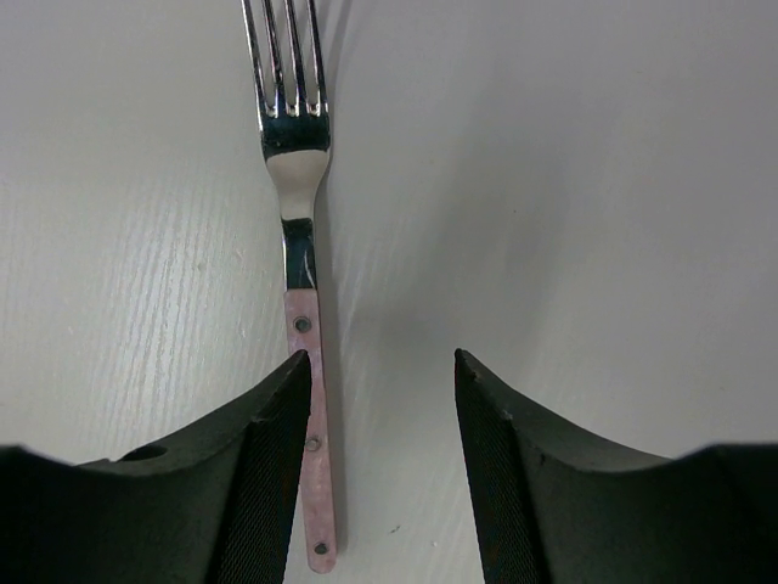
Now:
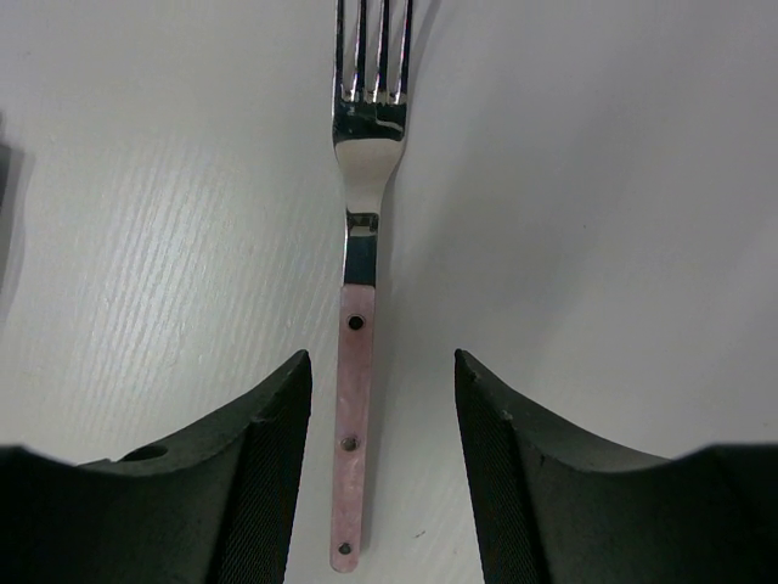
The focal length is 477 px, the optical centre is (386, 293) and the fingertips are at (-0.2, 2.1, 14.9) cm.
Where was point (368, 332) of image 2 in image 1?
[315, 334]
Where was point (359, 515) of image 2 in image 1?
[330, 514]
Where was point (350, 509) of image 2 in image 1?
[321, 508]
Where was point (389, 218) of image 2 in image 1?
[325, 221]
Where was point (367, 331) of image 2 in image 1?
[314, 333]
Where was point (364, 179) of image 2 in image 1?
[295, 187]
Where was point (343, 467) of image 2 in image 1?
[308, 467]
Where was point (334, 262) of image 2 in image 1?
[278, 268]
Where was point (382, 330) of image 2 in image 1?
[330, 331]
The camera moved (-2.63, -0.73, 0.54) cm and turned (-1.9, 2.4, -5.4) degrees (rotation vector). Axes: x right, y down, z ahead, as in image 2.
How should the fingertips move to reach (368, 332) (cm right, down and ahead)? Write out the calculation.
In image 1: (315, 334)
Lens distortion: small
With the camera's turn undone = (315, 334) rotated by (1.9, -2.4, 5.4) degrees = (292, 311)
Parallax in x = 292 - 368 = -76 px
Pixels from centre = 292 - 386 = -94 px
Depth = (focal length * move right - pixels from centre * move ahead) / parallax = (477 * (-2.63) - (-94) * 0.54) / (-76) = (-1254.51 - (-50.76)) / (-76) = -1203.75 / (-76) = 15.8 cm
Right of the camera = (x - centre x) * depth / focal length = (368 - 386) * 15.8 / 477 = -0.6 cm
Down from the camera = (y - centre y) * depth / focal length = (332 - 293) * 15.8 / 477 = 1.3 cm
Offset = (right, down, depth) - fingertips = (-0.6, 1.3, 15.8) - (-0.2, 2.1, 14.9) = (-0.4, -0.8, 0.9) cm
Between the fingers? maybe
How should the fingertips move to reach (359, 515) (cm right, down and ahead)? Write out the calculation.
In image 1: (330, 514)
Lens distortion: small
With the camera's turn undone = (330, 514) rotated by (1.9, -2.4, 5.4) degrees = (291, 489)
Parallax in x = 291 - 359 = -68 px
Pixels from centre = 291 - 386 = -95 px
Depth = (focal length * move right - pixels from centre * move ahead) / parallax = (477 * (-2.63) - (-95) * 0.54) / (-68) = (-1254.51 - (-51.3)) / (-68) = -1203.21 / (-68) = 17.7 cm
Right of the camera = (x - centre x) * depth / focal length = (359 - 386) * 17.7 / 477 = -1.0 cm
Down from the camera = (y - centre y) * depth / focal length = (515 - 293) * 17.7 / 477 = 8.2 cm
Offset = (right, down, depth) - fingertips = (-1.0, 8.2, 17.7) - (-0.2, 2.1, 14.9) = (-0.8, 6.1, 2.8) cm
Between the fingers? no
